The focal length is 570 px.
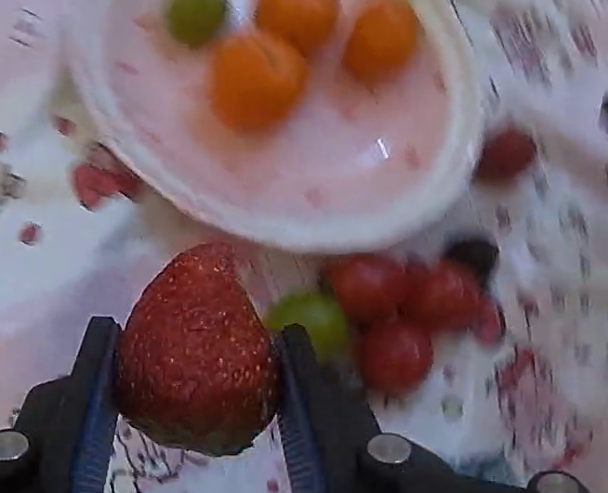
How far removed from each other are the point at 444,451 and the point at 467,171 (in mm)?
123

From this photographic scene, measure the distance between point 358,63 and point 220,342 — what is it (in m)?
0.194

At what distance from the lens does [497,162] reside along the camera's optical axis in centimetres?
27.2

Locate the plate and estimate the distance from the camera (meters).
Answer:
(456, 83), 0.282 meters

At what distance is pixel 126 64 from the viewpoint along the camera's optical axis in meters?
0.235

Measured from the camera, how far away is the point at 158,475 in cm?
19.1

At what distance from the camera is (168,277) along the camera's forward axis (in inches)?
4.58

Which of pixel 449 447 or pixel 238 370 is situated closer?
pixel 238 370

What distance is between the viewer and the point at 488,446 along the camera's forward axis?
0.734 feet

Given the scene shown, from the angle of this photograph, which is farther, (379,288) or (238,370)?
(379,288)

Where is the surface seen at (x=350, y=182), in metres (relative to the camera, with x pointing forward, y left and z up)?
(0.262, -0.021, 0.029)

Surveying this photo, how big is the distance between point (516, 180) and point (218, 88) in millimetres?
166

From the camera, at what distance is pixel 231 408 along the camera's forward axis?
0.101 meters

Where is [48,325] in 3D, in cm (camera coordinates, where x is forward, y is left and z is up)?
(18.5, 8.8, -2.9)

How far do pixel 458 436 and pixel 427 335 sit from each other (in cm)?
4.5

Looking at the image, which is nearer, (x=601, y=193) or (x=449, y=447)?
(x=449, y=447)

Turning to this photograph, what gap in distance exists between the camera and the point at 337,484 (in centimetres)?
7.8

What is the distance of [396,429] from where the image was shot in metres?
0.219
